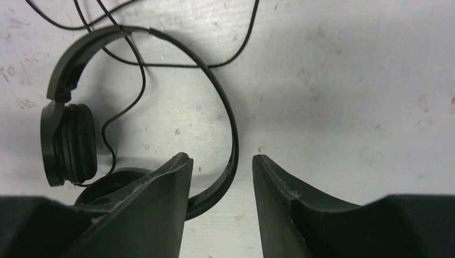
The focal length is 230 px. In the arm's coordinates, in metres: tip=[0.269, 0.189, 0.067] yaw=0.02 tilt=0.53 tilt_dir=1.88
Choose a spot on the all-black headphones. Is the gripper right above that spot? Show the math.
All-black headphones: pixel (68, 147)
Going straight down, the gripper lands at: (231, 128)
Gap right in the picture ~ -0.121 m
Gap up in the picture ~ -0.008 m
Picture right, in the arm's axes = (cos(yaw), sin(yaw)) = (cos(0.02), sin(0.02)) = (1.000, 0.020)
Picture up, in the arm's axes = (-sin(yaw), cos(yaw)) = (-0.020, 1.000)
Move = gap right * picture right + gap up * picture up = -0.121 * (1.000, 0.020) + (-0.008) * (-0.020, 1.000) = (-0.121, -0.010) m
Target = tip + move = (0.269, 0.189) + (-0.121, -0.010) = (0.148, 0.179) m
Distance to move = sqrt((-0.121)**2 + (-0.010)**2) = 0.121 m
Lined up (within 0.02 m)? 0.121 >= 0.02, so no
